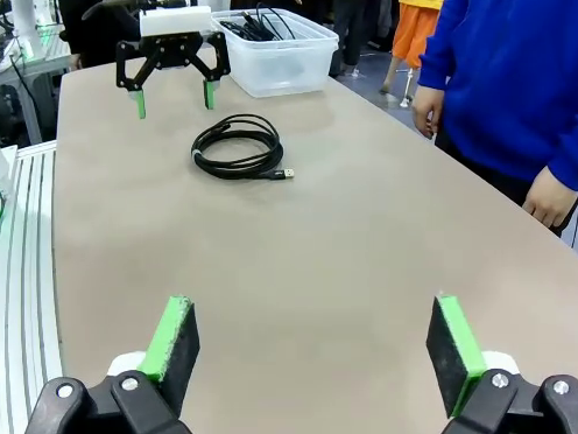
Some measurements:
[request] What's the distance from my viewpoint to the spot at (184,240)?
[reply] The range from the camera to the spot at (184,240) is 47.3 cm.
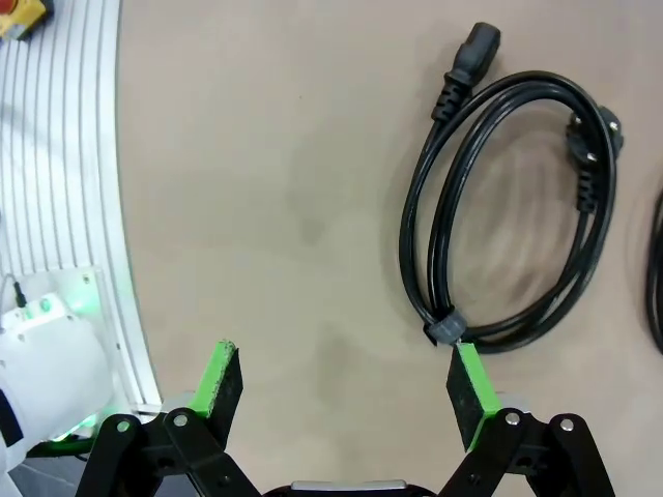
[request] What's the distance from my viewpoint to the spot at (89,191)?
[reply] The range from the camera to the spot at (89,191) is 36.4 cm.
